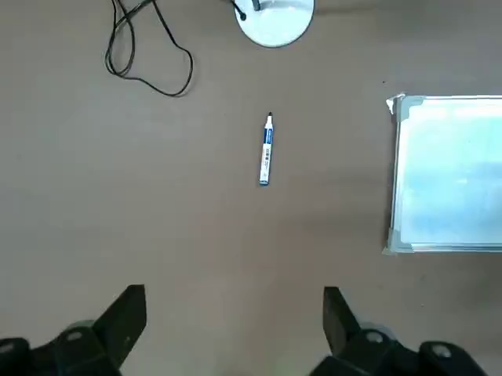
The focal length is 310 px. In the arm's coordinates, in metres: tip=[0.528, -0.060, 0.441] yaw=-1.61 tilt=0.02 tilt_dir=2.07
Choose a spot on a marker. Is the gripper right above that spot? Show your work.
Marker: at (269, 128)
Where the gripper would land: (255, 187)
Gap right in the picture ≈ 0.026 m
Gap up in the picture ≈ 0.111 m
Picture right, in the arm's axes = (cos(yaw), sin(yaw)) = (cos(-1.61), sin(-1.61)) = (-0.039, -0.999)
Picture up, in the arm's axes = (-sin(yaw), cos(yaw)) = (0.999, -0.039)
Move = gap right × picture right + gap up × picture up = 0.026 × (-0.039, -0.999) + 0.111 × (0.999, -0.039) = (0.110, -0.030) m
Target = tip + move = (0.528, -0.060) + (0.110, -0.030) = (0.638, -0.090) m
Distance to move = √(0.110² + (-0.030)²) = 0.114 m
Lined up (within 0.02 m)? 0.114 ≥ 0.02, so no
